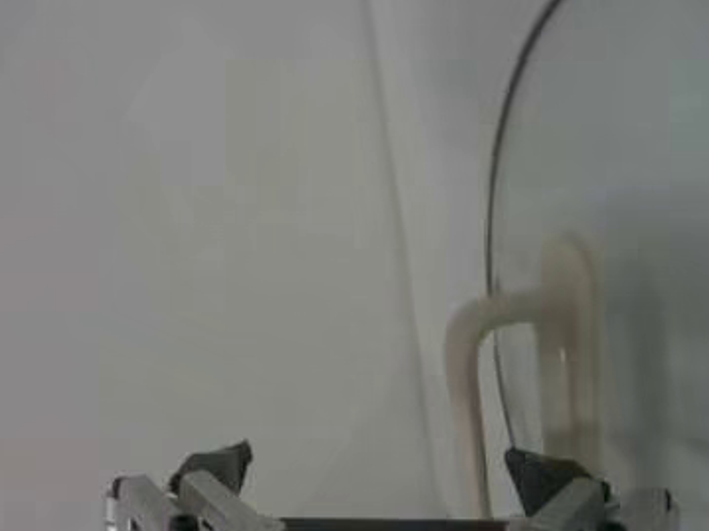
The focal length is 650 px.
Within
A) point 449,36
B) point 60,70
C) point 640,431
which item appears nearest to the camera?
point 640,431

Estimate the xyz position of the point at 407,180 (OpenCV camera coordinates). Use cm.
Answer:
(4.2, -6.7, 52.2)

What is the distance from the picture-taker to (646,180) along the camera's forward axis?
0.20m

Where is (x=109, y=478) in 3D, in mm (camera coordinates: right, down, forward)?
(-219, 191, 570)

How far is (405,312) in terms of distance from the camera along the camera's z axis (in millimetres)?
582

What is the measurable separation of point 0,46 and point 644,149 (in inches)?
19.92

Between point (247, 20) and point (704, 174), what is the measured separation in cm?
44.6

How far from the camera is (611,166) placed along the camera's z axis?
0.705 ft

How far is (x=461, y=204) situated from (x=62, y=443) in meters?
0.41

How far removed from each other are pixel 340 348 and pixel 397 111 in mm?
210

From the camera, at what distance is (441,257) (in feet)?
1.52

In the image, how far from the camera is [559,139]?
24.8cm

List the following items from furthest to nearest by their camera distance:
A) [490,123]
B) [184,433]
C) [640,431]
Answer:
1. [184,433]
2. [490,123]
3. [640,431]

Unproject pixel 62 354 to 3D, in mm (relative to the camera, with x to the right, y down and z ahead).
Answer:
(-251, 76, 552)

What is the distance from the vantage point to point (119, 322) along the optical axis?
0.56m

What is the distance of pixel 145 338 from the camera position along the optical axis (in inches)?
22.05

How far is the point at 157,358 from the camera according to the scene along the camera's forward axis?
56.3 cm

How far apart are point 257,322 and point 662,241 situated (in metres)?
0.42

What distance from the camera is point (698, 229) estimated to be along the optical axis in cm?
17.6

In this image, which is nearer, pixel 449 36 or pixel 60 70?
pixel 449 36

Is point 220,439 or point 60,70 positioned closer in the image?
point 60,70

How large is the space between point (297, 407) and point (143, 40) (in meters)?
0.34

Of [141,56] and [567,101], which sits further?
[141,56]
